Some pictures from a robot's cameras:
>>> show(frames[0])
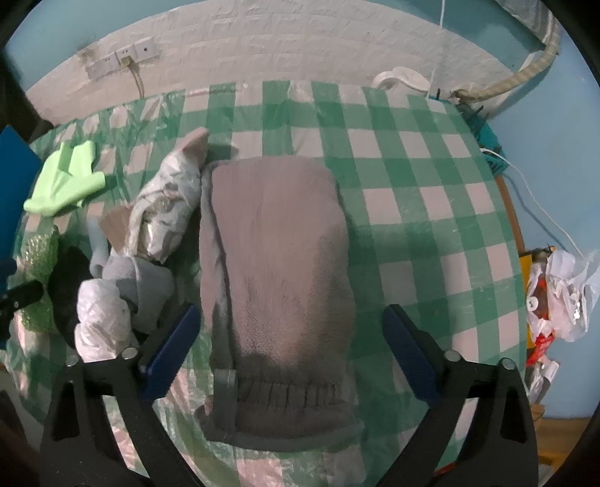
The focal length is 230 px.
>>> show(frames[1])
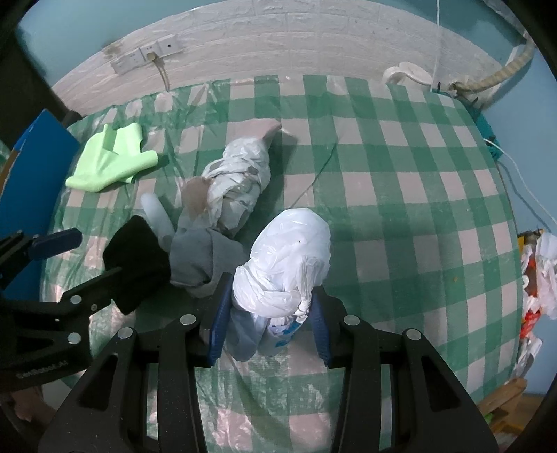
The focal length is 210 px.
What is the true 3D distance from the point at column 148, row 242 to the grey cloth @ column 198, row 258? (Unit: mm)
51
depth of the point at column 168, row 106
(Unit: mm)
228
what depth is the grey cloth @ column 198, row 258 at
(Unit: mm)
135
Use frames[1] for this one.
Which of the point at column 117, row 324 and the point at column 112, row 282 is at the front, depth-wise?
point at column 112, row 282
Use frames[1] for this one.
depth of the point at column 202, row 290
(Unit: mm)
138
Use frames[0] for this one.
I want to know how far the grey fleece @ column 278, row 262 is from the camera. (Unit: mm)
135
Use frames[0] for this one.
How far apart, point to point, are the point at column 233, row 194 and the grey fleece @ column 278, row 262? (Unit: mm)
64
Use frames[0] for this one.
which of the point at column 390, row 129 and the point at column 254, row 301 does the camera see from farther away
point at column 390, row 129
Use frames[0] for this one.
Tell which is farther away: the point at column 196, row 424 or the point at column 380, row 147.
point at column 380, row 147
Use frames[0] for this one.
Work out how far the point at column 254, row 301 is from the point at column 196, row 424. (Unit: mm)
106
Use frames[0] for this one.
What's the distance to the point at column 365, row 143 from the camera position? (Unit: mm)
206
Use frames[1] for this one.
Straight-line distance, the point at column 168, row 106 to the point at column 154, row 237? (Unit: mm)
185
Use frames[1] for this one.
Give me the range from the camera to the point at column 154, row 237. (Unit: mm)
157
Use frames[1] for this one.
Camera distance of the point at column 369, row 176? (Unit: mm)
189
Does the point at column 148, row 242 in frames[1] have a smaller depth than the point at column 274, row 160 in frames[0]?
yes
